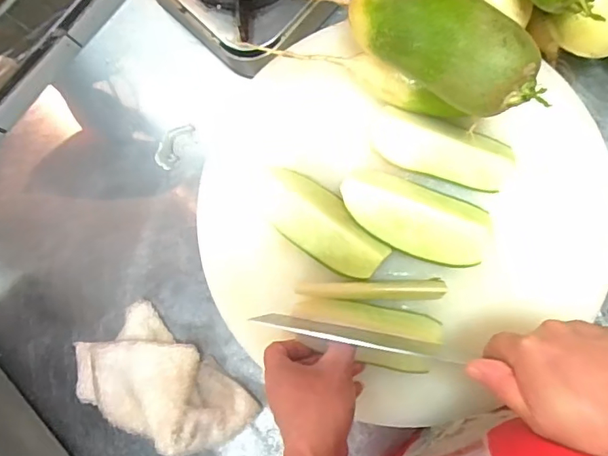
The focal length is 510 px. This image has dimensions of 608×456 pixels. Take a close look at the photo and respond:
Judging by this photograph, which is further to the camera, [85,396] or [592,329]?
[85,396]

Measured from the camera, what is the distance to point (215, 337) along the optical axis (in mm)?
584

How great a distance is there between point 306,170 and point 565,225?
0.877 ft

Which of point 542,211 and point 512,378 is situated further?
point 542,211

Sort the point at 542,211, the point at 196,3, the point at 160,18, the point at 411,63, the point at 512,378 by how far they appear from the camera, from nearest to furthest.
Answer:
the point at 512,378, the point at 411,63, the point at 542,211, the point at 196,3, the point at 160,18

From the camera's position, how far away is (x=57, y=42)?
659 millimetres

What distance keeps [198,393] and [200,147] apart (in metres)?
0.284

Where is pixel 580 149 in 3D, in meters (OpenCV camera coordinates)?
(0.276, -0.079, 0.510)

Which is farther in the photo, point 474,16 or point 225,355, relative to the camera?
point 225,355

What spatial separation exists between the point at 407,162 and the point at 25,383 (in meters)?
0.515

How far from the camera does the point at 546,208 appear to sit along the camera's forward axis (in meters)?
0.519

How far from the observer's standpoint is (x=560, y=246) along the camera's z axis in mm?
513

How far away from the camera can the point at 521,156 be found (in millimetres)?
529

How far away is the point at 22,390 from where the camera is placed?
0.613 meters

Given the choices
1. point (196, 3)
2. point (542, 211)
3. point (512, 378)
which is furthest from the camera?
point (196, 3)

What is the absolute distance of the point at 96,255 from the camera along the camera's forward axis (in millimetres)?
610

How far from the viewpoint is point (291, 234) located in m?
0.520

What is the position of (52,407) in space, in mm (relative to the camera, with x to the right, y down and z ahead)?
(-297, 212, 606)

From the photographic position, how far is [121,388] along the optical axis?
1.891 ft

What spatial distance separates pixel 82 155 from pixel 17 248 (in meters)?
0.137

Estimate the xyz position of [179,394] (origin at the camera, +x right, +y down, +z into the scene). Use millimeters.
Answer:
(-129, 174, 535)

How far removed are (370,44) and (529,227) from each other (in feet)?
0.812

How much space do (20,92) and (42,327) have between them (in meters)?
0.302
